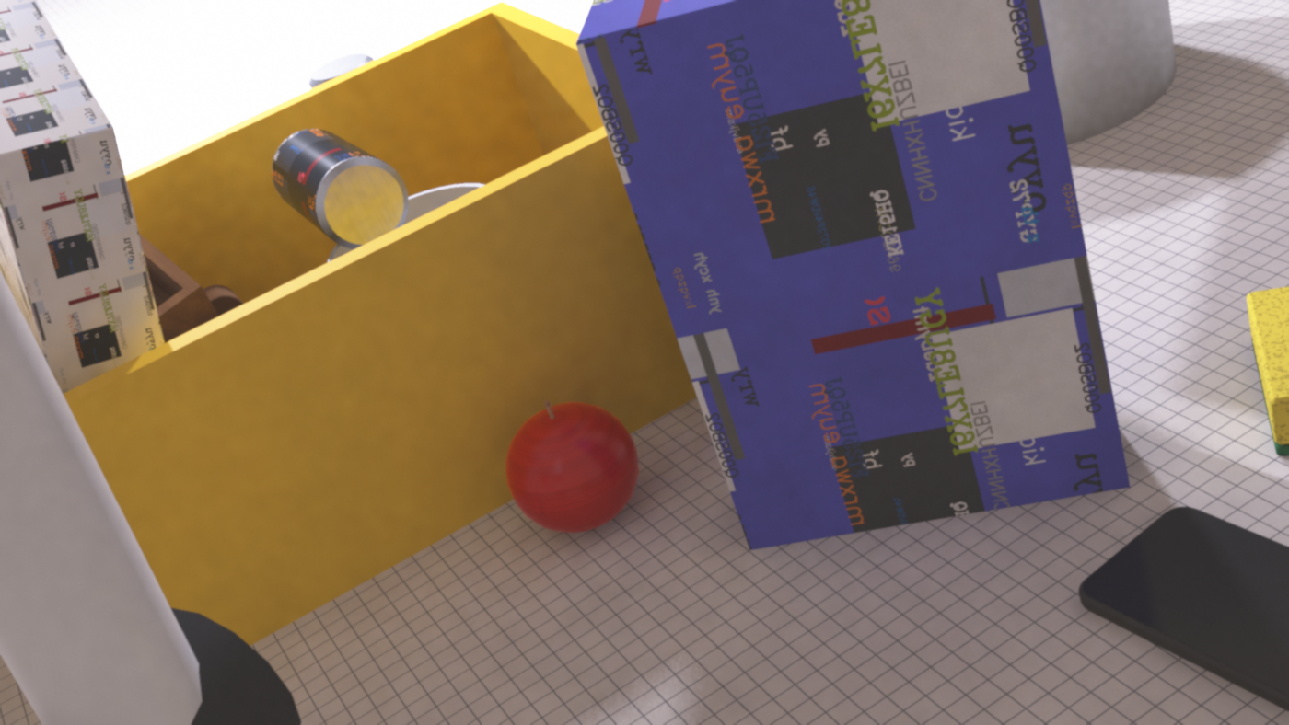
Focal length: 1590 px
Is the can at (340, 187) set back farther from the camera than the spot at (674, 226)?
yes
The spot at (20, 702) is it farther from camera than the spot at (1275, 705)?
yes
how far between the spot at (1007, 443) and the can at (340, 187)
15.4 inches
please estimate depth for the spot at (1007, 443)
28.9 inches
